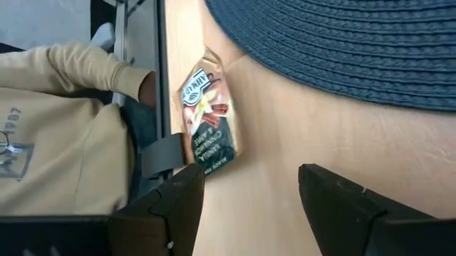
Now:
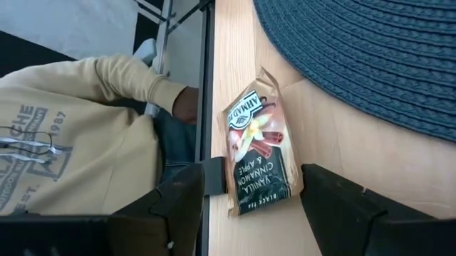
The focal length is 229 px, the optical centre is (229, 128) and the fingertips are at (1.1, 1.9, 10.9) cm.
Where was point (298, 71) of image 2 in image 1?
[240, 48]
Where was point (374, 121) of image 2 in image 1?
[299, 86]
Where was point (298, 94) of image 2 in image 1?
[240, 69]
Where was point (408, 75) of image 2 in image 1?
[326, 46]
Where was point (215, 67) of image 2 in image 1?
[168, 50]
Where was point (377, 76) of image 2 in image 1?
[301, 48]
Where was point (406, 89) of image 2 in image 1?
[321, 58]
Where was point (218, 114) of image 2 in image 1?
[173, 94]
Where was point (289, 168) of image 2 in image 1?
[234, 133]
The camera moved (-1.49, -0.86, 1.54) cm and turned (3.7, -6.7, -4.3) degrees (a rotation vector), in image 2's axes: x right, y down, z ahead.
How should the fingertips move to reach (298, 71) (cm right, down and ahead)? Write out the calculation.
Same point in image 1: (240, 48)
Lens distortion: small
Without the rotation = (240, 48) rotated by (-3.7, 6.7, 4.3) degrees = (272, 65)
Parallax in x = 272 − 298 = -26 px
Pixels from centre = 272 − 229 = 43 px
Depth = (focal length × move right − pixels from centre × move ahead) ÷ parallax = (229 × (-1.49) − 43 × 1.54) ÷ (-26) = (-341.21 − 66.22) ÷ (-26) = -407.43 ÷ (-26) = 15.7 cm
Right of the camera = (x − centre x) × depth ÷ focal length = (298 − 229) × 15.7 ÷ 229 = 4.7 cm
Down from the camera = (y − centre y) × depth ÷ focal length = (71 − 128) × 15.7 ÷ 229 = -3.9 cm
Offset = (right, down, depth) − fingertips = (4.7, -3.9, 15.7) − (1.1, 1.9, 10.9) = (3.6, -5.8, 4.8) cm
Would the fingertips close on that exact spot? no
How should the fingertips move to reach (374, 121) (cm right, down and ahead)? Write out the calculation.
Same point in image 1: (299, 86)
Lens distortion: small
Without the rotation = (299, 86) rotated by (-3.7, 6.7, 4.3) degrees = (331, 106)
Parallax in x = 331 − 374 = -43 px
Pixels from centre = 331 − 229 = 102 px
Depth = (focal length × move right − pixels from centre × move ahead) ÷ parallax = (229 × (-1.49) − 102 × 1.54) ÷ (-43) = (-341.21 − 157.08) ÷ (-43) = -498.29 ÷ (-43) = 11.6 cm
Right of the camera = (x − centre x) × depth ÷ focal length = (374 − 229) × 11.6 ÷ 229 = 7.3 cm
Down from the camera = (y − centre y) × depth ÷ focal length = (121 − 128) × 11.6 ÷ 229 = -0.4 cm
Offset = (right, down, depth) − fingertips = (7.3, -0.4, 11.6) − (1.1, 1.9, 10.9) = (6.2, -2.3, 0.7) cm
Would the fingertips close on that exact spot? no
